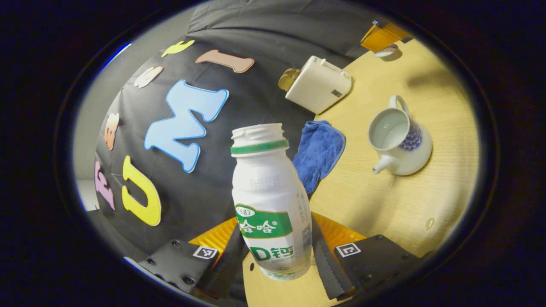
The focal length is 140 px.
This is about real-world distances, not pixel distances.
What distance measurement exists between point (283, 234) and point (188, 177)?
40.6cm

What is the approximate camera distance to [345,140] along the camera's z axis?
0.271m

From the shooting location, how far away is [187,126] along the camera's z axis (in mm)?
366

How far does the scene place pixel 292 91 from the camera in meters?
0.374

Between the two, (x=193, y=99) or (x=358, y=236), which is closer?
(x=358, y=236)

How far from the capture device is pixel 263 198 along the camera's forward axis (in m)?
0.078

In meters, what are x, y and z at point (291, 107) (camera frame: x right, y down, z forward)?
(0.066, -0.185, 0.432)

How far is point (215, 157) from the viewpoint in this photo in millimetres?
386

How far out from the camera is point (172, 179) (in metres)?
0.360

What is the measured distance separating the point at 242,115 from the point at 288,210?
38.4 cm

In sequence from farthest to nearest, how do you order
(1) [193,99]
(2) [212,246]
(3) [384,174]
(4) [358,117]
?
1. (1) [193,99]
2. (4) [358,117]
3. (3) [384,174]
4. (2) [212,246]

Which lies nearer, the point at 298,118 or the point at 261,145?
the point at 261,145

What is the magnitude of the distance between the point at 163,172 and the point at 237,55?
23.01 inches

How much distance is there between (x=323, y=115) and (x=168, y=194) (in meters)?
0.628

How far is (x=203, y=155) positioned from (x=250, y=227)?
362 mm

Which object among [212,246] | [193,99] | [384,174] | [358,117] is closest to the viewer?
[212,246]

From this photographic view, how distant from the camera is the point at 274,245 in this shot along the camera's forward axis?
7.8 cm

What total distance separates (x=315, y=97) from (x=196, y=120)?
383 mm

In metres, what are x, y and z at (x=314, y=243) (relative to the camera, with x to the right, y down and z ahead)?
(0.035, 0.084, 0.086)

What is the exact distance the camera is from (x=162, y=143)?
351 mm

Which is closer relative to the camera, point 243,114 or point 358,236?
point 358,236

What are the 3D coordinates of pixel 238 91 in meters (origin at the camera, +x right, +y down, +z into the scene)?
(-0.114, -0.240, 0.393)

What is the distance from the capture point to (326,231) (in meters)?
0.089
